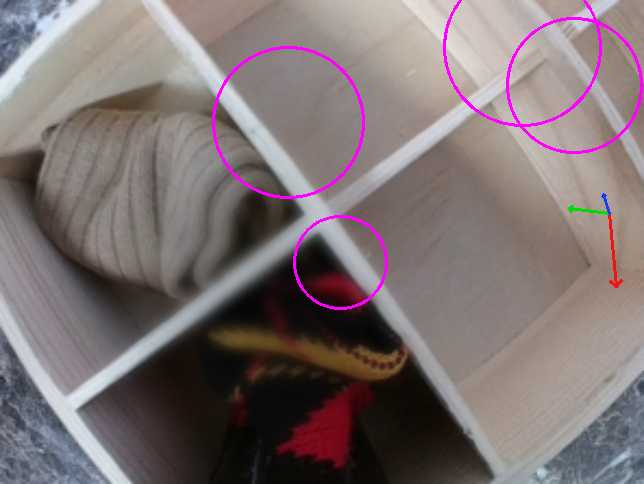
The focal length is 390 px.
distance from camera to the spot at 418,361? approx. 3.0 in
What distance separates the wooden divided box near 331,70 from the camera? approx. 4.8 in
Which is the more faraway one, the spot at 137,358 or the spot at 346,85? the spot at 346,85
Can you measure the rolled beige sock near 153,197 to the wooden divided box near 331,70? approx. 2.8 in
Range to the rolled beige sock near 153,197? approx. 3.7 in
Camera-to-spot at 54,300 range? approx. 3.6 in
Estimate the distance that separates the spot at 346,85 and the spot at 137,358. approx. 4.0 in
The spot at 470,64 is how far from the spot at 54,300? approx. 5.8 in
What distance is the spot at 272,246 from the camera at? approx. 2.9 in
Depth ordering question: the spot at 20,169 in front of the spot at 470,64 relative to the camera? yes
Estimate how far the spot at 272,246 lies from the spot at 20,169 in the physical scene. approx. 3.6 in
